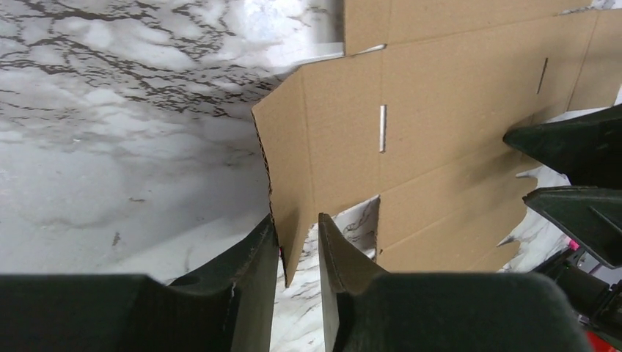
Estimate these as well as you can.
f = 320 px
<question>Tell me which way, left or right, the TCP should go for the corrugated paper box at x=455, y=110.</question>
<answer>From what I can see, right.</answer>
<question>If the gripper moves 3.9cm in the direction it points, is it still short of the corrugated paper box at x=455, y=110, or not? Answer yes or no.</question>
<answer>Yes</answer>
